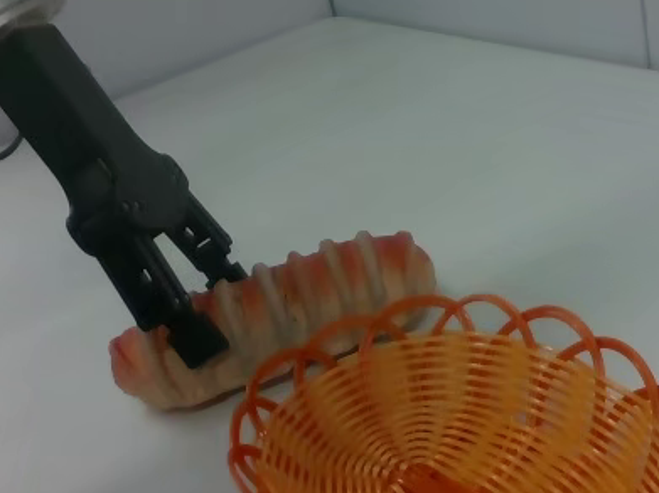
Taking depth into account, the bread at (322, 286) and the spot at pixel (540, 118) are 26cm apart.
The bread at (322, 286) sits 43cm from the camera.
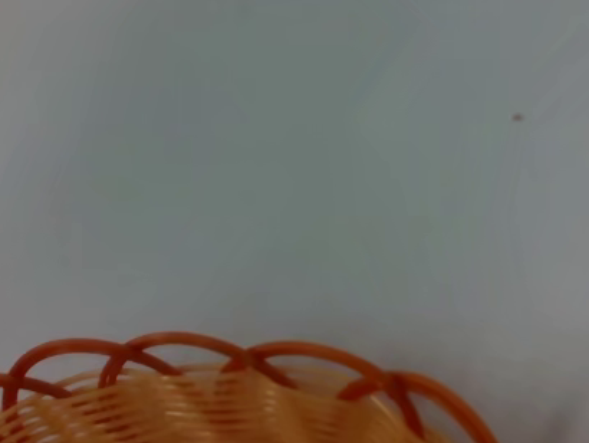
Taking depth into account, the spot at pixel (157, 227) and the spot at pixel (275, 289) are 4cm apart.
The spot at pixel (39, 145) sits 29cm from the camera.
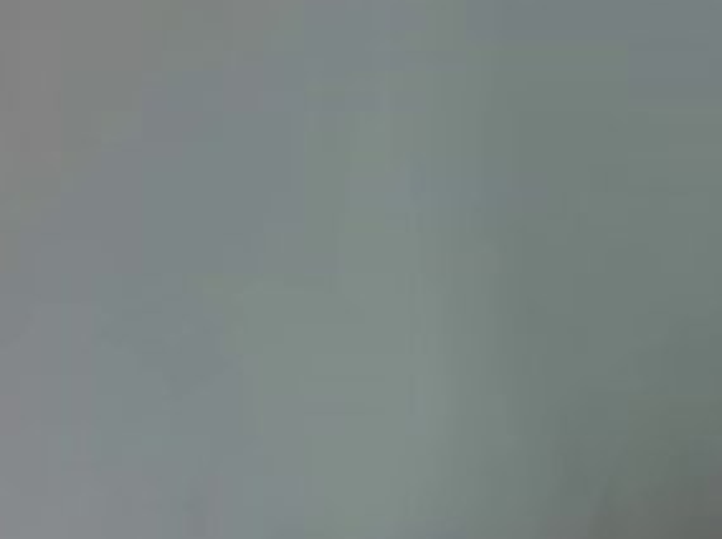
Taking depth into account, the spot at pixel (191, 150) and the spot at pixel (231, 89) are 2cm apart.
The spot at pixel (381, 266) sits 31cm from the camera.
